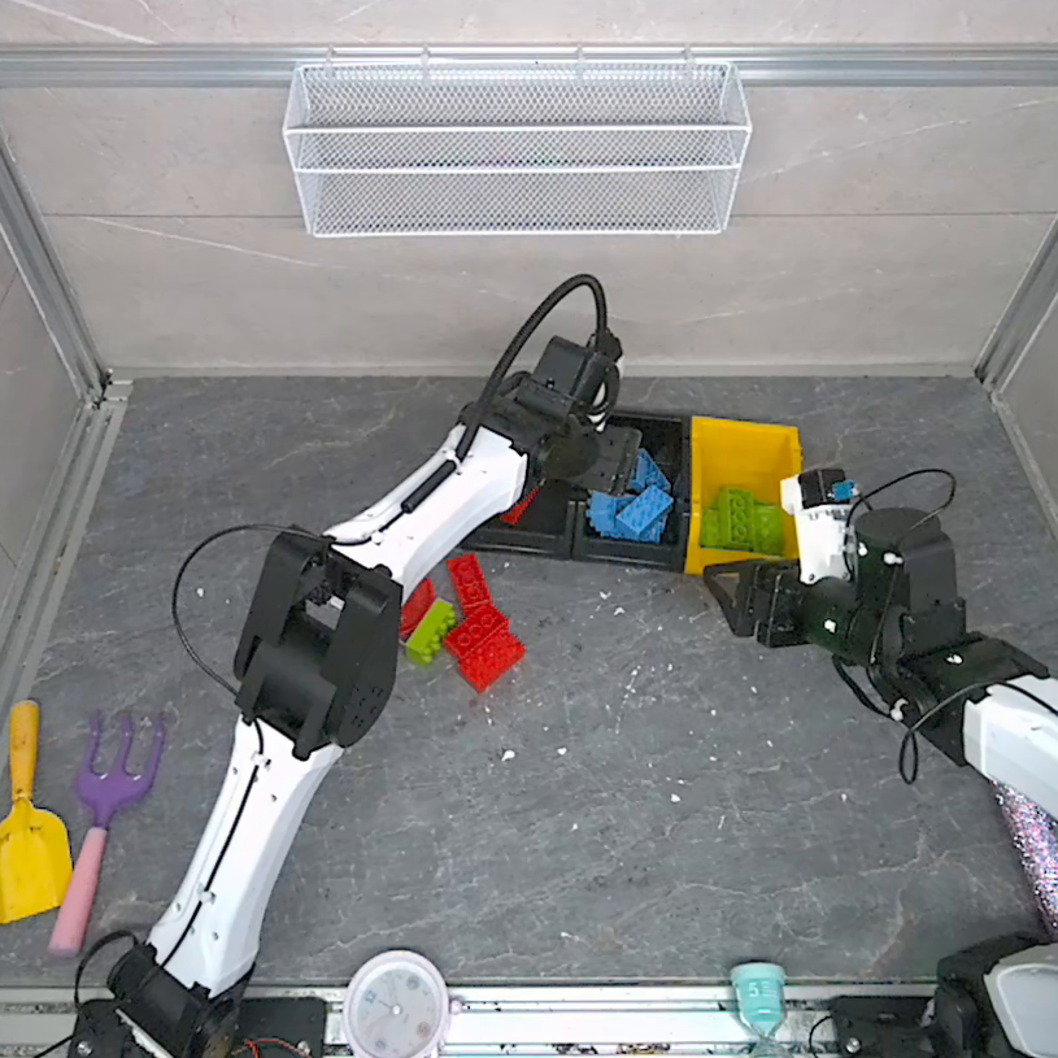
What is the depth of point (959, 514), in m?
1.098
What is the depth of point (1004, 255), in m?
1.133
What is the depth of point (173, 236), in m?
1.105
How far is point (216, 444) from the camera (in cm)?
115.8
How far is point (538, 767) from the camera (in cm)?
90.3
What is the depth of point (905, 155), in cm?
103.4
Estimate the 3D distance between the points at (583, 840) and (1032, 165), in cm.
86.4
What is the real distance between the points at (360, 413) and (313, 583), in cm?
57.4
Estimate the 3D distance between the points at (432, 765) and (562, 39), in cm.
71.7
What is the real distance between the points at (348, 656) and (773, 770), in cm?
49.7
